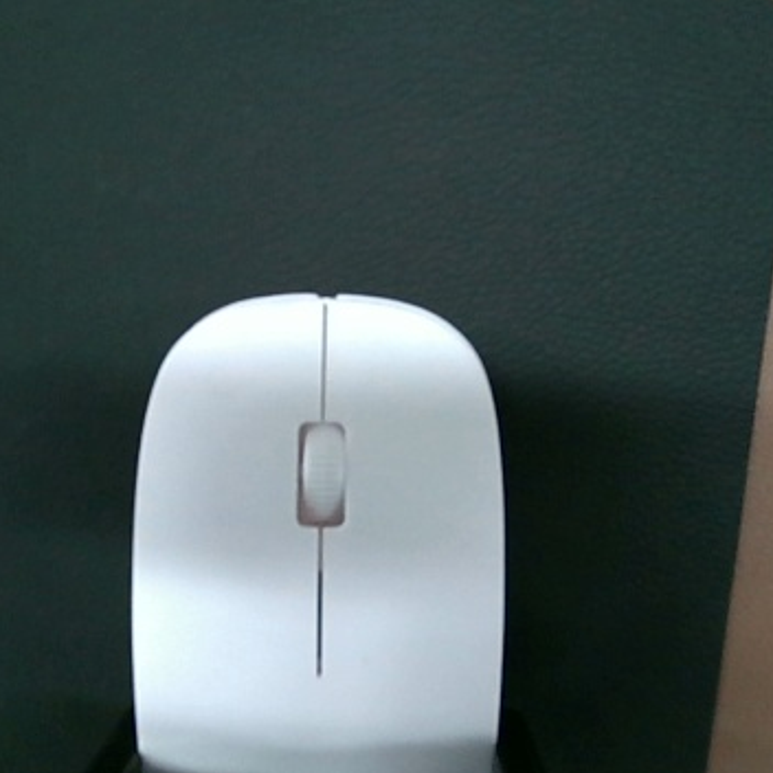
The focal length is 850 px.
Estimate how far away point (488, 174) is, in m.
0.15
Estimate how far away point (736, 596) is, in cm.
16.2
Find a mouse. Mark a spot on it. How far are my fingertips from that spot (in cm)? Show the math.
Where the fingertips would meet: pixel (322, 750), depth ≈ 16.4 cm
Mouse: pixel (317, 556), depth ≈ 13.3 cm
Ahead = object depth − fingertip depth = 13.3 − 16.4 = -3.1 cm
Right of the fingertips ≈ 0.1 cm
Down from the fingertips ≈ -4.2 cm
Total distance = √(ahead² + right² + down²) = √((-3.1)² + 0.1² + (-4.2)²) = 5.2 cm
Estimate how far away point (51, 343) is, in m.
0.16
